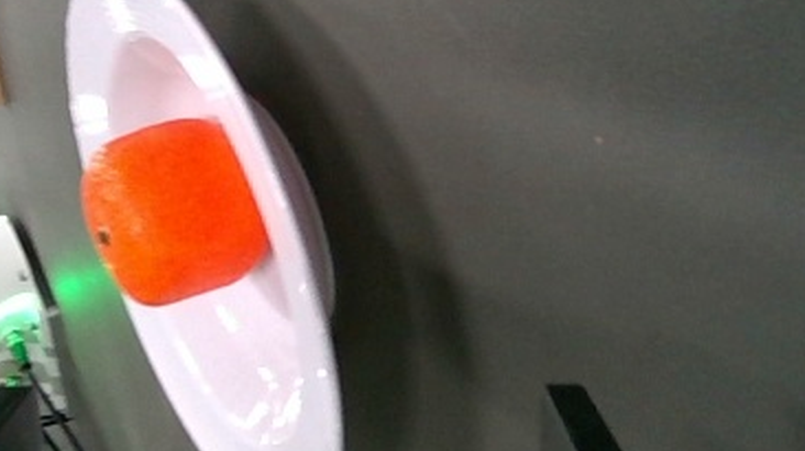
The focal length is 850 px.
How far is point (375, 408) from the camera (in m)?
0.286
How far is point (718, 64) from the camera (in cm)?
14.2
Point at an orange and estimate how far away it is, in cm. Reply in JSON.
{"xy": [174, 221], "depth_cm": 28.1}
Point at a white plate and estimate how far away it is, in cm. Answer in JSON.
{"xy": [243, 353], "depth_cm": 34.2}
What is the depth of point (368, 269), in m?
0.266
